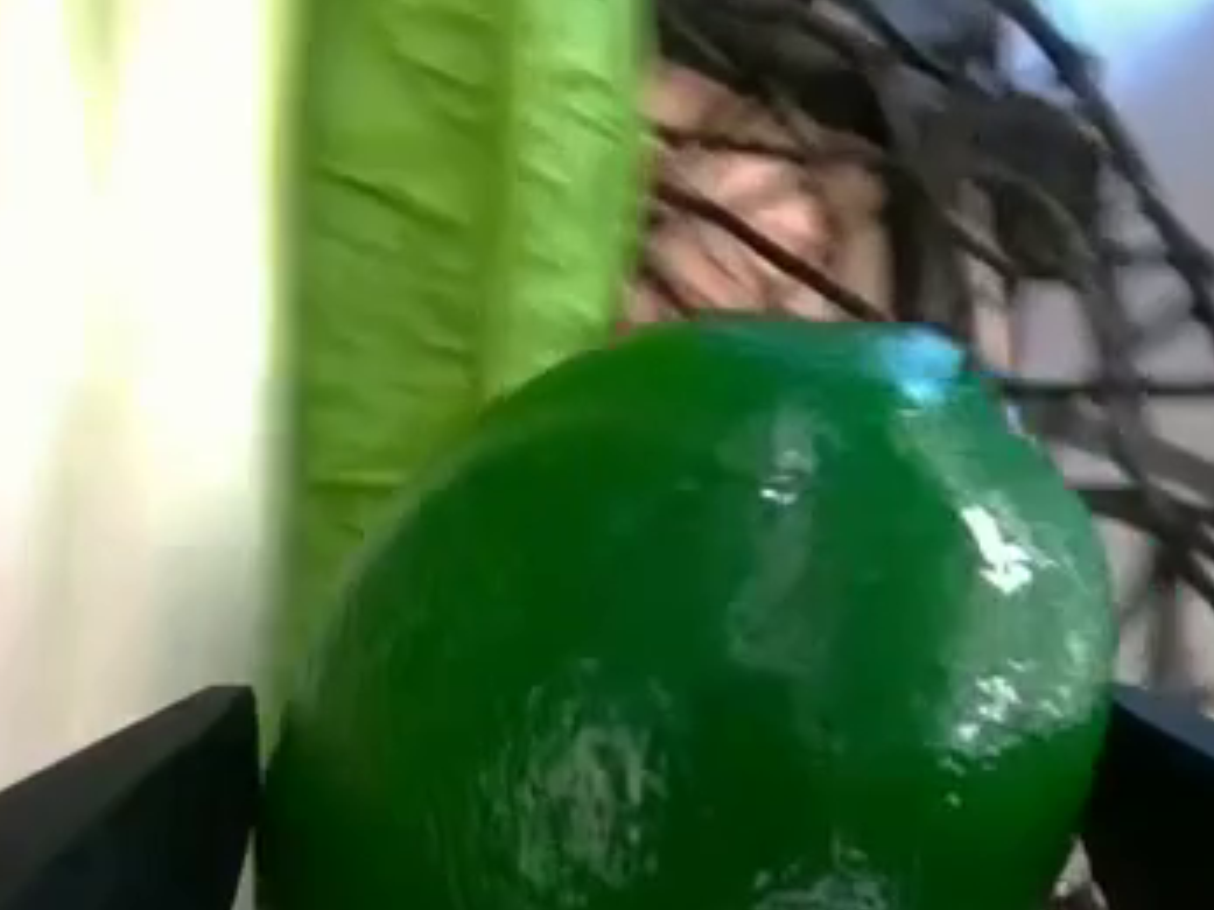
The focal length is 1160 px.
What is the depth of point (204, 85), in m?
0.119
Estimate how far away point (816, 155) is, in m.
0.295
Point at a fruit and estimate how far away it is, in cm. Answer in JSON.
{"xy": [694, 740], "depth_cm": 7.9}
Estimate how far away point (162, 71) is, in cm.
11.7
